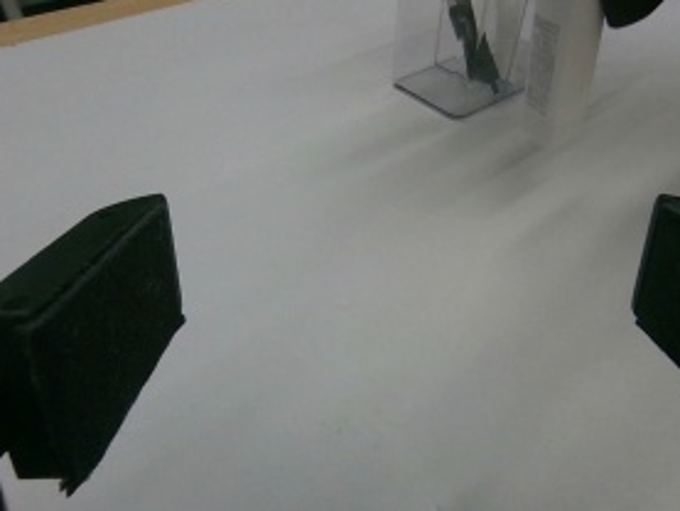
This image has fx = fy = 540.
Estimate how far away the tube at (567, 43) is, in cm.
19.6
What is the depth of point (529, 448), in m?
0.17
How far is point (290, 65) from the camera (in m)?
0.36
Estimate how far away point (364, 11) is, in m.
0.44
